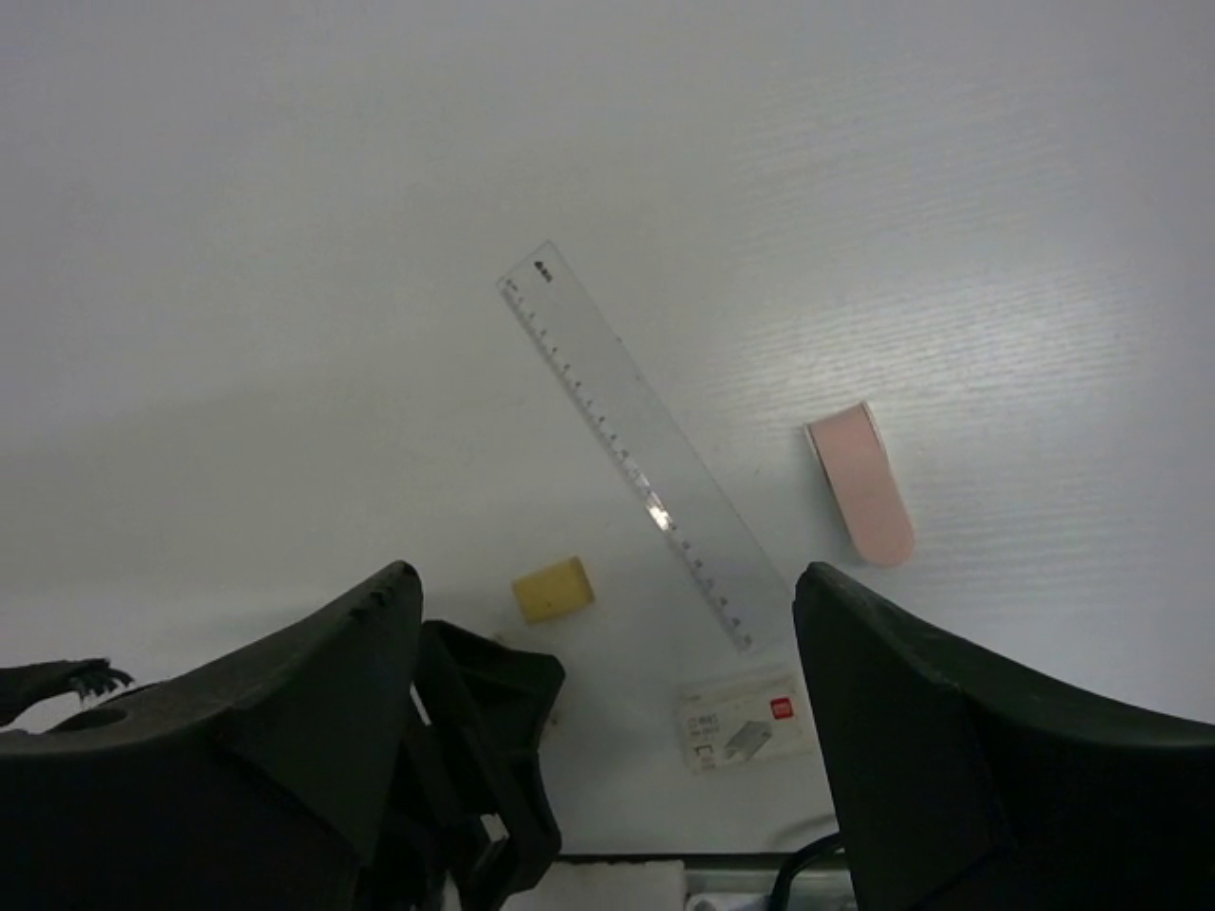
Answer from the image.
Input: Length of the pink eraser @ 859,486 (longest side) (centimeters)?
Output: Probably 6.3 centimetres.
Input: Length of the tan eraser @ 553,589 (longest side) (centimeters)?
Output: Probably 3.6 centimetres.
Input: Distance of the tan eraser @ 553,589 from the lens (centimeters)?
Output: Roughly 34.0 centimetres from the viewpoint.
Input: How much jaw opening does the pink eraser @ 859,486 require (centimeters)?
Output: roughly 2.4 centimetres
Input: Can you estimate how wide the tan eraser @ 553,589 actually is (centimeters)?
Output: My estimate is 2.3 centimetres.
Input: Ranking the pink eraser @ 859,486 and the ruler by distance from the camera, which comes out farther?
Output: The more distant is the ruler.
